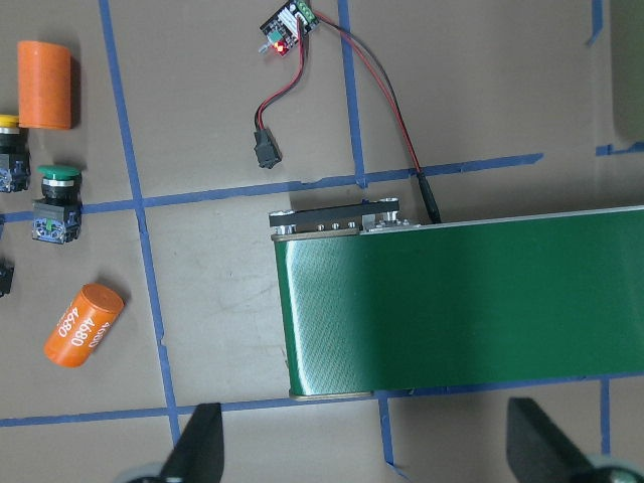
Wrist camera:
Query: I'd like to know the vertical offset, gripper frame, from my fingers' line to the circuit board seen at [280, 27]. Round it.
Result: Up by 24 cm
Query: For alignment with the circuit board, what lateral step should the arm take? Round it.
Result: Left by 6 cm
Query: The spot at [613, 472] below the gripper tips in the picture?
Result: Yes
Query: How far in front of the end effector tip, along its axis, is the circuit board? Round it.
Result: 33 cm
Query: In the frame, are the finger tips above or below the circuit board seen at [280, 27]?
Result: Below
